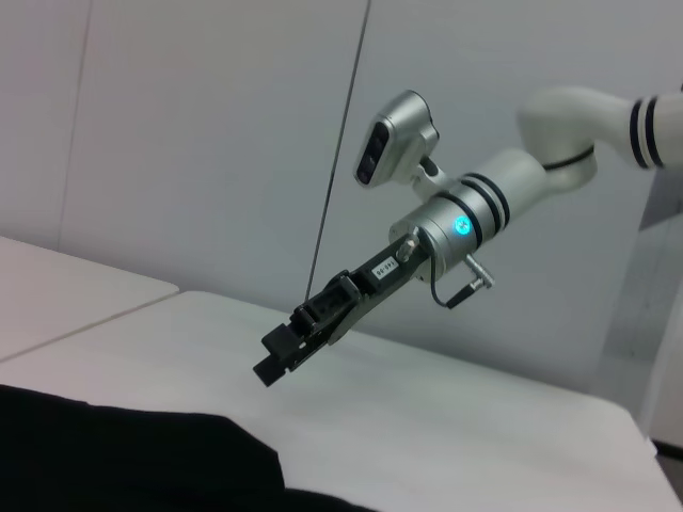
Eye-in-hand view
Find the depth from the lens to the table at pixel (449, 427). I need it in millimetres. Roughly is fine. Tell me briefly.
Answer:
Maybe 612 mm.
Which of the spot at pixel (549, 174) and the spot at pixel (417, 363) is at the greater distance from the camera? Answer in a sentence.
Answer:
It would be the spot at pixel (417, 363).
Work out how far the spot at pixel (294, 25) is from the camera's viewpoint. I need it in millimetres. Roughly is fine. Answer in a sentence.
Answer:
It's roughly 838 mm from the lens.
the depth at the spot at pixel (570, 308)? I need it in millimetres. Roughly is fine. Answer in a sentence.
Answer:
It's 823 mm away.
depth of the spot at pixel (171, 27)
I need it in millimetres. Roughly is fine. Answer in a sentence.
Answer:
It's about 869 mm away.
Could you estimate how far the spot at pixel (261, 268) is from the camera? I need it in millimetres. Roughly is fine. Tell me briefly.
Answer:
Roughly 895 mm from the viewpoint.
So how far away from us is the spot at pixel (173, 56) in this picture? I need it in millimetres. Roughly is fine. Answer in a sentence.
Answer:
It's roughly 873 mm from the lens.
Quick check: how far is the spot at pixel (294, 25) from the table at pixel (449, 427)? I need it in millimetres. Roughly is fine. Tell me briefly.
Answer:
Just about 535 mm.
